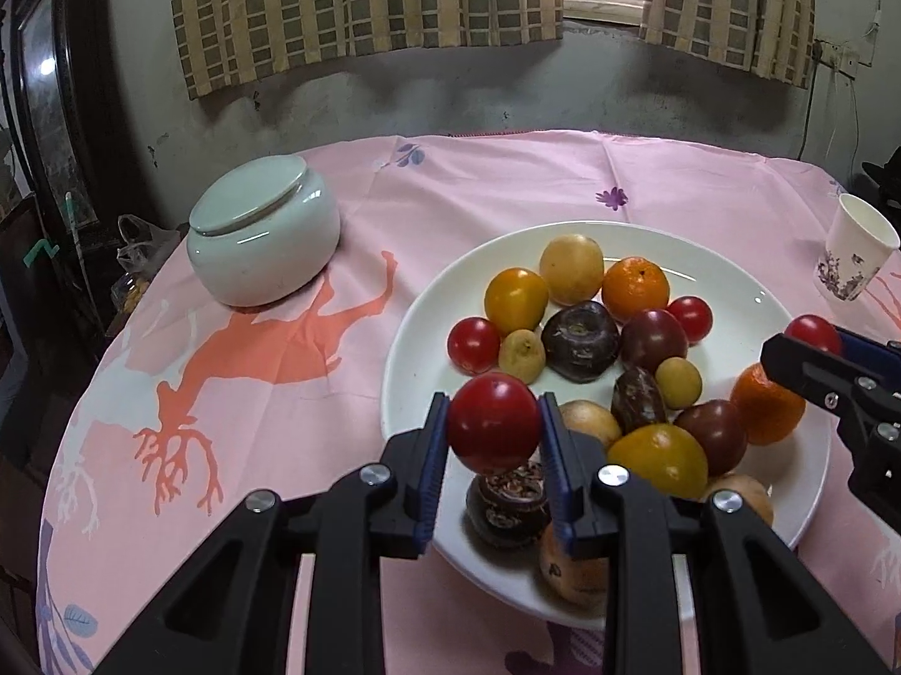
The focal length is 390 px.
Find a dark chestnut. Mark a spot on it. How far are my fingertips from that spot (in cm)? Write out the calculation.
Where the fingertips would meet: at (491, 404), depth: about 13.1 cm
Dark chestnut: at (580, 338), depth: about 20.4 cm
Ahead = object depth - fingertip depth = 20.4 - 13.1 = 7.3 cm
Right of the fingertips: about 4.8 cm
Down from the fingertips: about -1.6 cm
Straight-line distance = sqrt(ahead^2 + right^2 + down^2) = sqrt(7.3^2 + 4.8^2 + (-1.6)^2) = 8.9 cm
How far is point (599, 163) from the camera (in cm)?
37.9
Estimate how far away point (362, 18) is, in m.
0.55
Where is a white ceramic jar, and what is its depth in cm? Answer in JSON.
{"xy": [265, 228], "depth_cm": 23.4}
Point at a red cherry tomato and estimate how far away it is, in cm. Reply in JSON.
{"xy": [493, 417], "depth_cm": 10.3}
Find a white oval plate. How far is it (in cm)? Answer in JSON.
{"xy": [792, 468], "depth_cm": 14.7}
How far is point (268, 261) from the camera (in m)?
0.24
